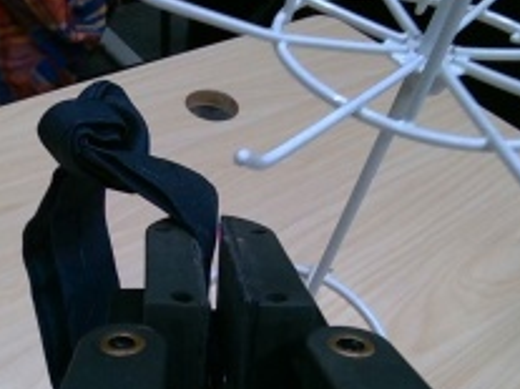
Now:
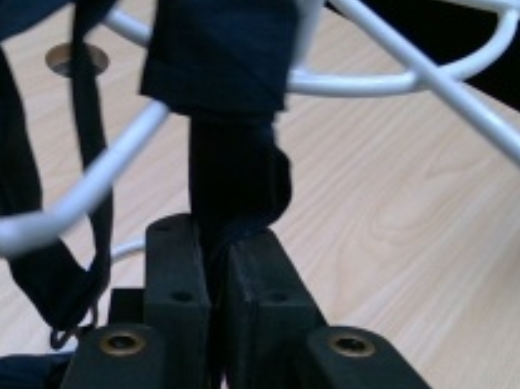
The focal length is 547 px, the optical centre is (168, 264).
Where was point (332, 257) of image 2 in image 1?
[423, 298]
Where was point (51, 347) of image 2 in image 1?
hidden
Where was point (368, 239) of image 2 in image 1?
[457, 288]
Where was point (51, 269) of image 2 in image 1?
moved
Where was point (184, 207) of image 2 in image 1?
[294, 238]
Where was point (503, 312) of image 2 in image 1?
out of view
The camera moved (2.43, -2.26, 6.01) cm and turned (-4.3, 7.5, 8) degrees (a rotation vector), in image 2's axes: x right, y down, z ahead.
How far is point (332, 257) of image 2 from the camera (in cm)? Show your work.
Same point in image 1: (423, 298)
Lens distortion: small
Without the rotation = (423, 298) rotated by (4.3, -7.5, -8) degrees = (340, 227)
Shift in y = 227 - 257 = -30 px
Pixels from centre = 227 - 264 = -37 px
Depth = (focal length · move down - pixels from centre · move ahead) / shift = (547 · (-2.26) - (-37) · 6.01) / (-30) = (-1236.22 - (-222.37)) / (-30) = -1013.85 / (-30) = 33.8 cm
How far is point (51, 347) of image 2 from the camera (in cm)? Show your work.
Same point in image 1: hidden, so can't triangulate
Estimated depth ≈ 27.7 cm
